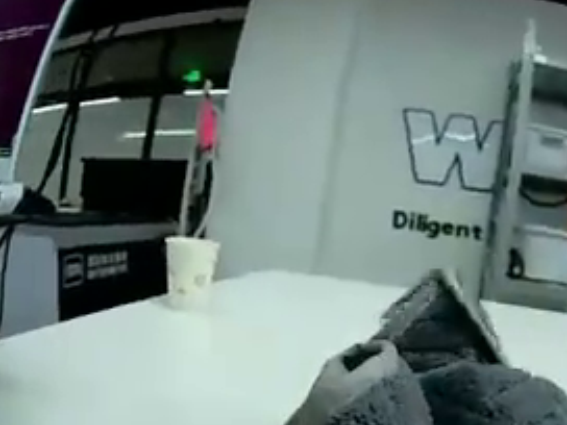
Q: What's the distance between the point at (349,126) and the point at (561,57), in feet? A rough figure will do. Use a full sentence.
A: The point at (349,126) and the point at (561,57) sit about 5 feet from each other.
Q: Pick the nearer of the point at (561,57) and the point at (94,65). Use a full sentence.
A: Depth-wise, of the point at (561,57) and the point at (94,65), the nearer is the point at (561,57).
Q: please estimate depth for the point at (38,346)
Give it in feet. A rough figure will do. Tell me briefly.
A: The point at (38,346) sits 1 foot from the camera.
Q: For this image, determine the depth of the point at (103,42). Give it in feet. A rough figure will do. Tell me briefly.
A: The depth of the point at (103,42) is 13 feet.
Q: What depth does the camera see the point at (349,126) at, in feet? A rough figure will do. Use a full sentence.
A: The estimated depth of the point at (349,126) from the camera is 9 feet.
